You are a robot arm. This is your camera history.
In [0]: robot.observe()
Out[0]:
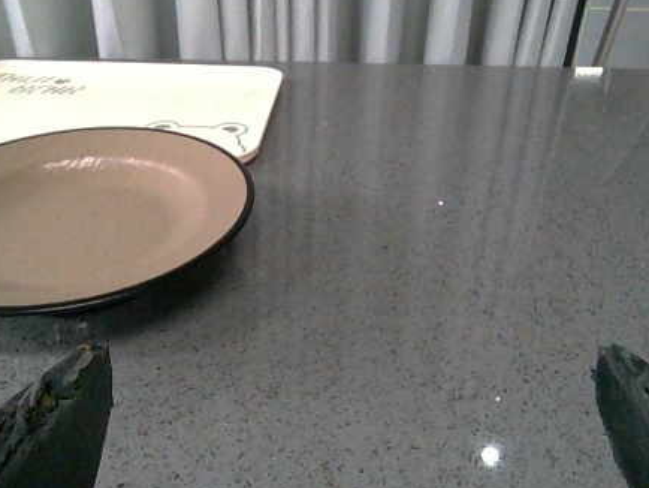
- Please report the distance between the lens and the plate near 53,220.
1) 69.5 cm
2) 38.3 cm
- 2)
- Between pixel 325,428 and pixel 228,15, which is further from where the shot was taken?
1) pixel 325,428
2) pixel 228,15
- 2)
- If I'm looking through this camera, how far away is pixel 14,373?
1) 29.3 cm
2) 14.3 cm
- 1)
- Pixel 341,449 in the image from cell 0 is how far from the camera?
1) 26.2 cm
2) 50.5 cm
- 1)
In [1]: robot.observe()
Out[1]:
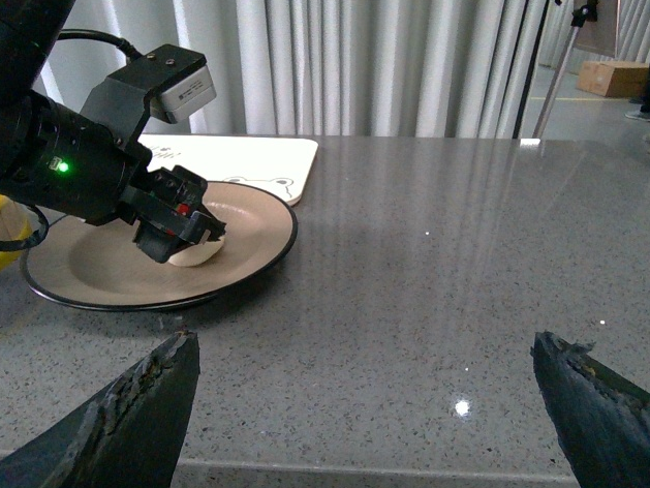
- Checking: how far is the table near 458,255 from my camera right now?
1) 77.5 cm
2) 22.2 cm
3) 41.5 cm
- 3)
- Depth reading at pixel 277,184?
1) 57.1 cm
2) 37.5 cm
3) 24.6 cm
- 1)
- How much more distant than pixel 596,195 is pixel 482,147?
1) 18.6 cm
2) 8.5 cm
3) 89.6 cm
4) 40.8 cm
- 1)
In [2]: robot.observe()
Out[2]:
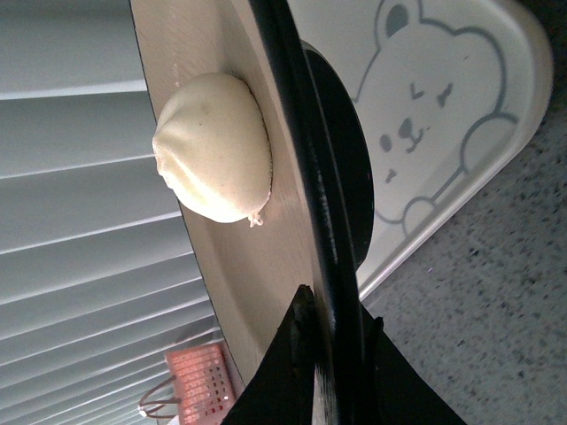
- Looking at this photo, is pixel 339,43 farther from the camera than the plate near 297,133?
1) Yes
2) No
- 1)
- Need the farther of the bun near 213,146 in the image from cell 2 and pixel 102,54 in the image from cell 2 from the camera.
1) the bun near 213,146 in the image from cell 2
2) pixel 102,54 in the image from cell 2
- 2)
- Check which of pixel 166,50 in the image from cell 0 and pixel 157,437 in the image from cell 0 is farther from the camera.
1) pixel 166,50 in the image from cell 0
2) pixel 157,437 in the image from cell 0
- 1)
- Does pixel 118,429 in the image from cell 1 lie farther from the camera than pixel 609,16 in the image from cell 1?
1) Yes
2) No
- 2)
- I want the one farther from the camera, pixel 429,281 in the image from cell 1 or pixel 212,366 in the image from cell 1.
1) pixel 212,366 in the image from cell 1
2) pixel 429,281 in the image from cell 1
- 2)
